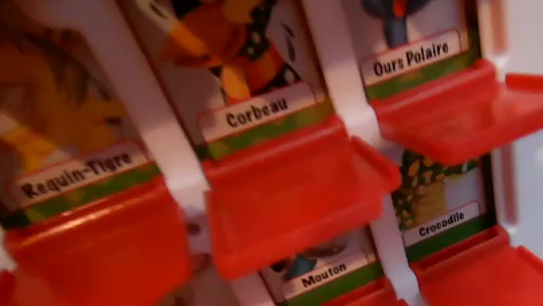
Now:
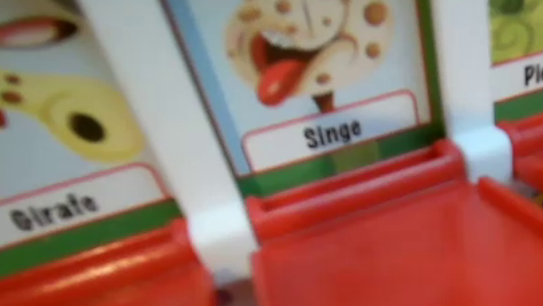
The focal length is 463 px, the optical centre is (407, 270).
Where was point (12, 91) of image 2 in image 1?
out of view
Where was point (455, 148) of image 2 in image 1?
moved
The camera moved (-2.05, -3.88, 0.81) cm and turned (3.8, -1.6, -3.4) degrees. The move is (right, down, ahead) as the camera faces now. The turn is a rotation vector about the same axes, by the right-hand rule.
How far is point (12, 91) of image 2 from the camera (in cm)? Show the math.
Same point in image 1: out of view, so can't triangulate
Depth ≈ 4.3 cm
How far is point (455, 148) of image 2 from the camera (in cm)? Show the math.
Same point in image 1: it moved, so can't triangulate
Depth ≈ 5.5 cm
